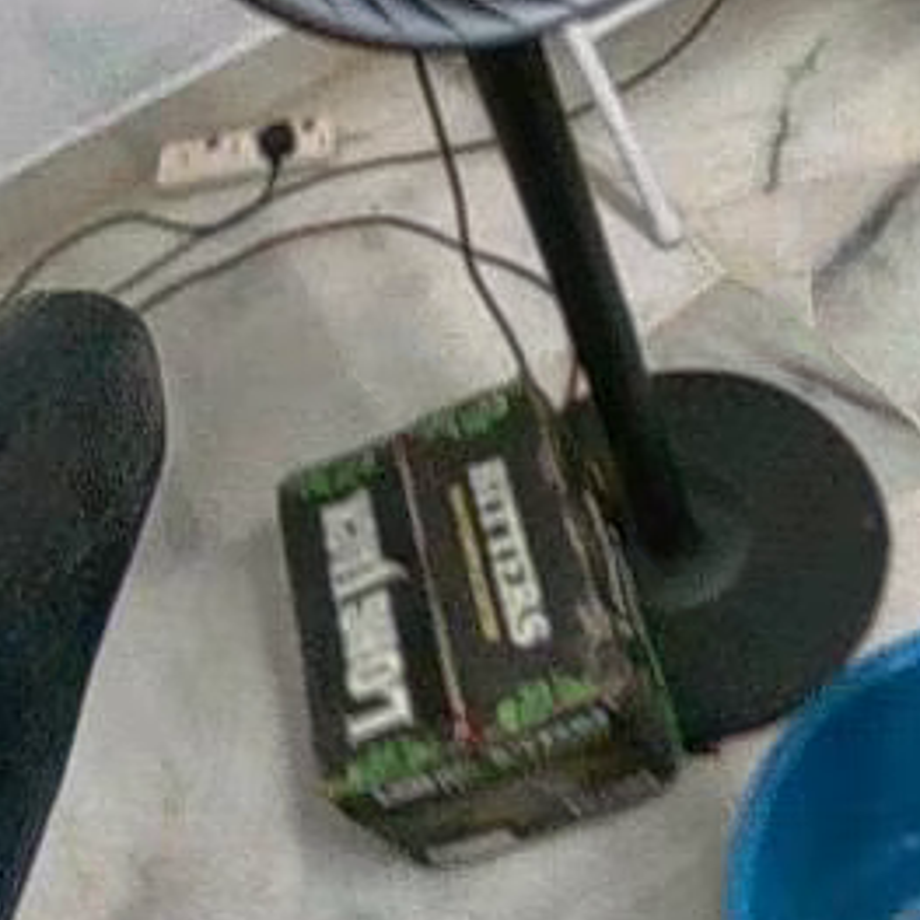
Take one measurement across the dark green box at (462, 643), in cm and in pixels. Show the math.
Real span ≈ 25.5 cm
Edges: (395, 440), (527, 835)
Span in the image = √((527 - 395)² + (835 - 440)²) = 416 px
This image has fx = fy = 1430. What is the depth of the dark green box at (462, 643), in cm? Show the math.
Distance = focal length · real span / span in the image = 1430 · 25.5 / 416 = 87.7 cm
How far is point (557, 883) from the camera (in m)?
0.872
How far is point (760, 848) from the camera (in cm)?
64.3
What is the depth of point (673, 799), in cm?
88.7
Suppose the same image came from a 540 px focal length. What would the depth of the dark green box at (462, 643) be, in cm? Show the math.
Distance = focal length · real span / span in the image = 540 · 25.5 / 416 = 33.1 cm
